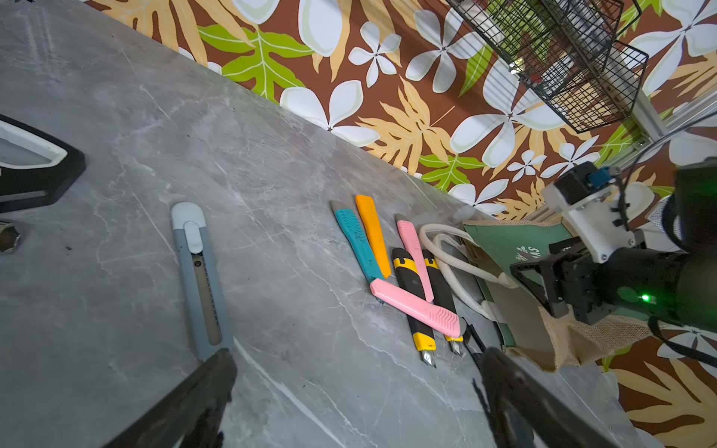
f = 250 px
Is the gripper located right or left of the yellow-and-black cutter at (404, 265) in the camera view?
Left.

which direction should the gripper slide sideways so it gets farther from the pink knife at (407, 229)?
Left.

